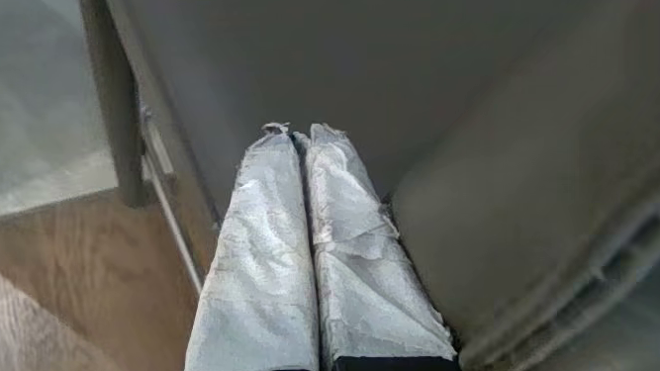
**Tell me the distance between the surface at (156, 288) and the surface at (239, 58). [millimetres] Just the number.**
596

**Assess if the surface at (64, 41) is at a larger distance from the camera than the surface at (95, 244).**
Yep.

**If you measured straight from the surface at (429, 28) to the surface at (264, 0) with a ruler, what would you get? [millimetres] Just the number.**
83

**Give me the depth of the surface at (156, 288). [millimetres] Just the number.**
830

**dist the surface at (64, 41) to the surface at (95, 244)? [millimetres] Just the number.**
349

